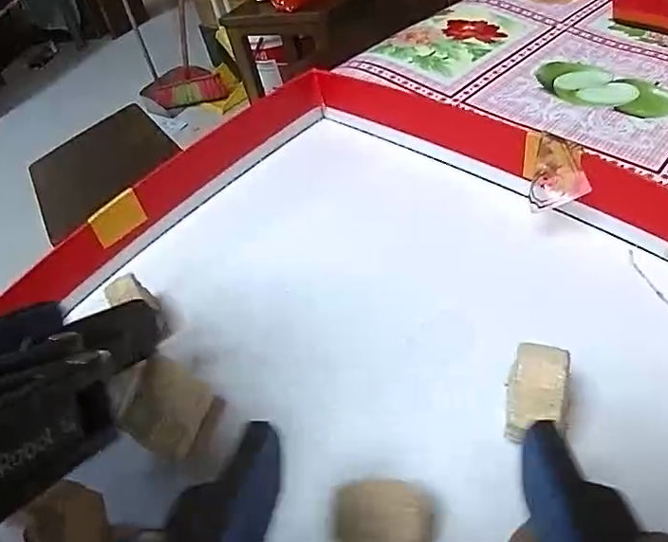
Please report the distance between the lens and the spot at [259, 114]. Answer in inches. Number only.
9.5
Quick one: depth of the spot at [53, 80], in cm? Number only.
269.2
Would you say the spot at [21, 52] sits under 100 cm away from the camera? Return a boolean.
false
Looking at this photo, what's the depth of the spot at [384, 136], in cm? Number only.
23.9
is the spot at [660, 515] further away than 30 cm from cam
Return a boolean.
false
